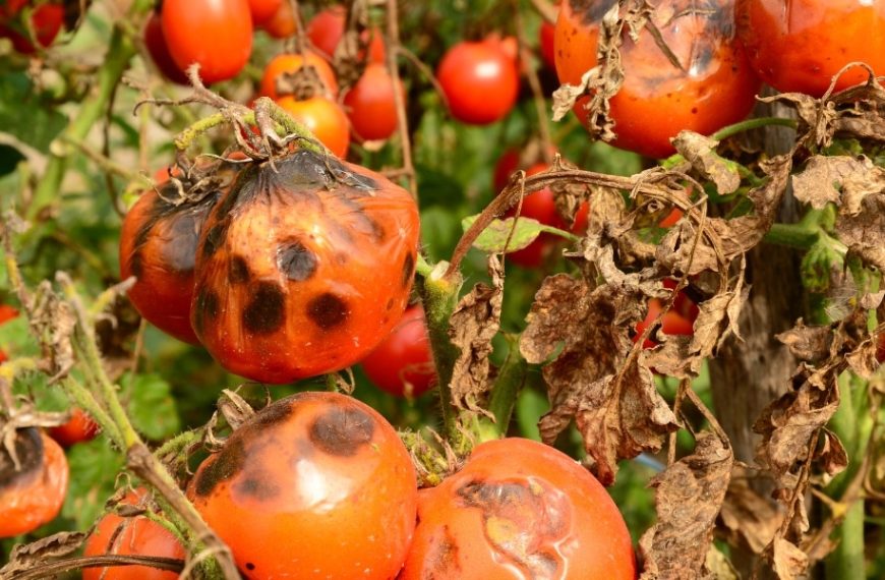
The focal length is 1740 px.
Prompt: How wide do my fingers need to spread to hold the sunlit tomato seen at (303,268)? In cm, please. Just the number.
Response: 7.0

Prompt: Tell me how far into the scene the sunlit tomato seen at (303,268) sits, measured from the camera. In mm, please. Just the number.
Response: 487

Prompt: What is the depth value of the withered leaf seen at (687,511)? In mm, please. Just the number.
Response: 515

